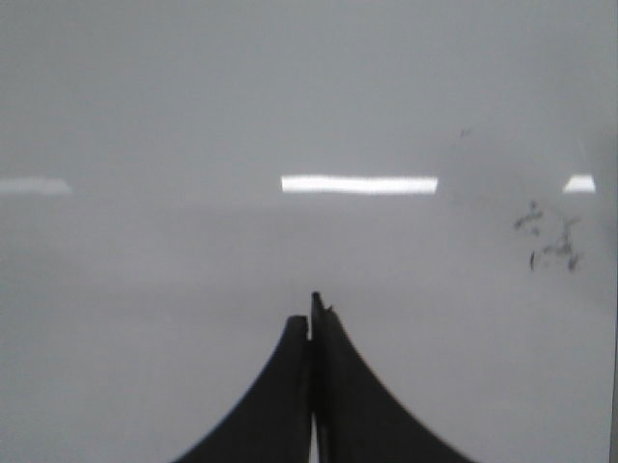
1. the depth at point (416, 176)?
Point (416, 176) sits about 14.7 inches away.
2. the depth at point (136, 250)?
Point (136, 250) sits about 15.0 inches away.
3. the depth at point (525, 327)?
Point (525, 327) sits about 14.9 inches away.
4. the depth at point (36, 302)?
Point (36, 302) sits about 15.1 inches away.
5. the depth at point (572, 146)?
Point (572, 146) sits about 14.5 inches away.
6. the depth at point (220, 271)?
Point (220, 271) sits about 15.0 inches away.
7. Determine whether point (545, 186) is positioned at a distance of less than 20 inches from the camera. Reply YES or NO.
YES
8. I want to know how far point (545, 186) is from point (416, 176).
I'd say 3.9 inches.
